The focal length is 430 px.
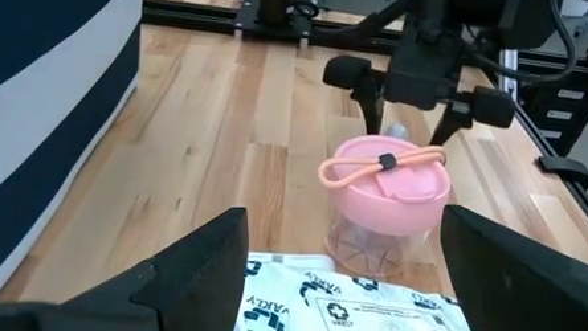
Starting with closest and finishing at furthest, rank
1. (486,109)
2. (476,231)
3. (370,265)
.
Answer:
(476,231) < (370,265) < (486,109)

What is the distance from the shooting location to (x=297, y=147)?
0.492 metres

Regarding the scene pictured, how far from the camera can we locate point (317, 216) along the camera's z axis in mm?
407

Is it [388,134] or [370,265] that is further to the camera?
[388,134]

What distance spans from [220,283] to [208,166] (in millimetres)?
369

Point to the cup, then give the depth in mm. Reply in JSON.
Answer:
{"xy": [387, 193], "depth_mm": 303}

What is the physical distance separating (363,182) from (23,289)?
253 millimetres

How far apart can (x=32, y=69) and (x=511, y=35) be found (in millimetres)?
344

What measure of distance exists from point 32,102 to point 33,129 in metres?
0.021

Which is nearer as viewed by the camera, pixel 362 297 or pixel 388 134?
pixel 362 297

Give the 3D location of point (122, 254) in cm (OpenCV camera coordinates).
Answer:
(-13.5, 7.0, 34.5)

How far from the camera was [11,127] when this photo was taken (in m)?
0.265

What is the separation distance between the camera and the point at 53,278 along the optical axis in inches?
12.64

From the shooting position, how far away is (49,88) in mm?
299

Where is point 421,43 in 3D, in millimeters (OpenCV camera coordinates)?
(115, -110, 377)

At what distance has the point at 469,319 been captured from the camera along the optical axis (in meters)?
0.090

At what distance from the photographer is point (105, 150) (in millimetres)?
446

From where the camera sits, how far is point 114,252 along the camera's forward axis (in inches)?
13.62
